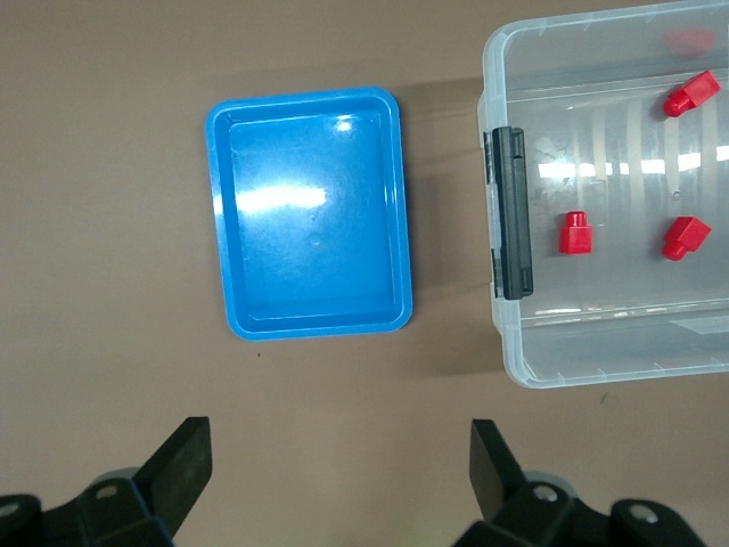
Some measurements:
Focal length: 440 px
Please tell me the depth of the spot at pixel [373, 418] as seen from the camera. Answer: About 66.9 centimetres
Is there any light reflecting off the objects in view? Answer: Yes, bright reflections of light are visible on the objects.
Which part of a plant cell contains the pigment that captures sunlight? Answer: The chloroplast contains chlorophyll, the pigment that captures sunlight.
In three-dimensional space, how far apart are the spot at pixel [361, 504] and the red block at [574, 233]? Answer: About 51.3 centimetres
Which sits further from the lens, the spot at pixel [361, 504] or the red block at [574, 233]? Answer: The spot at pixel [361, 504]
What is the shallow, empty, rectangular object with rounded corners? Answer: A blue plastic tray
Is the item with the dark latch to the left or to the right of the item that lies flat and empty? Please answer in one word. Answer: Right
